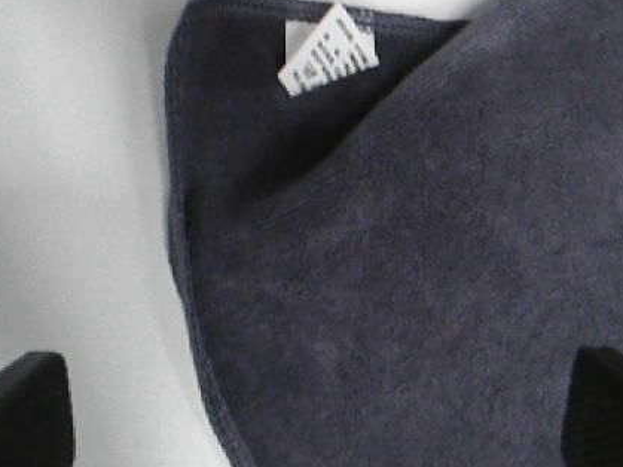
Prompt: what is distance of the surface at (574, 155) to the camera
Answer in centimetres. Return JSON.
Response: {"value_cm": 22.8}

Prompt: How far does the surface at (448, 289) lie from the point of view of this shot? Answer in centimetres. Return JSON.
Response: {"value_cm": 22.5}

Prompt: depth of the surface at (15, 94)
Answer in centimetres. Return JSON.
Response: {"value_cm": 19.2}

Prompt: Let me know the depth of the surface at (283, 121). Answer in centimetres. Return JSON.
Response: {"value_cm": 20.5}

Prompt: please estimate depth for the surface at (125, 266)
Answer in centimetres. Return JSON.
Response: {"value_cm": 20.4}

